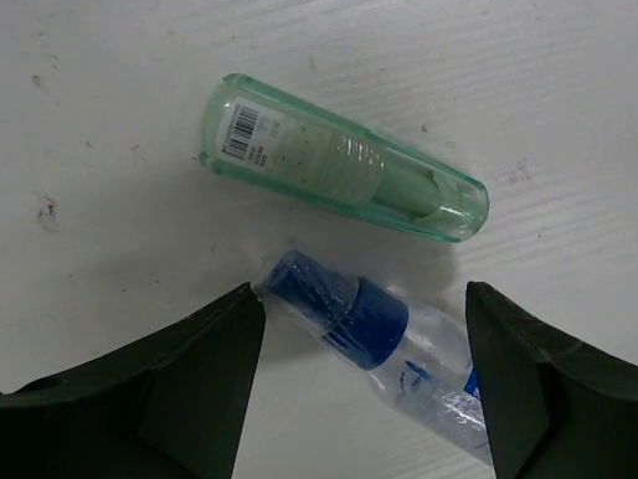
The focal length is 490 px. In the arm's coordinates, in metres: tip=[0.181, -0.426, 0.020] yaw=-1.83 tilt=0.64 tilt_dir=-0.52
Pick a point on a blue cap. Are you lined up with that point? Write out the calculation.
Blue cap: at (354, 313)
Going straight down, the gripper lands at: (361, 291)
Error right in the image: about -0.003 m
Error up in the image: about -0.003 m
Image right, in the arm's axes = (cos(yaw), sin(yaw)) = (cos(-1.83), sin(-1.83)) = (-0.256, -0.967)
Image up, in the arm's axes = (-sin(yaw), cos(yaw)) = (0.967, -0.256)
Move = error right * image right + error up * image up = -0.003 * (-0.256, -0.967) + (-0.003) * (0.967, -0.256) = (-0.002, 0.004) m
Target = tip + move = (0.181, -0.426) + (-0.002, 0.004) = (0.179, -0.422) m
Length of the move = sqrt((-0.002)^2 + 0.004^2) = 0.004 m
Lined up (within 0.02 m)? 0.004 < 0.02, so yes
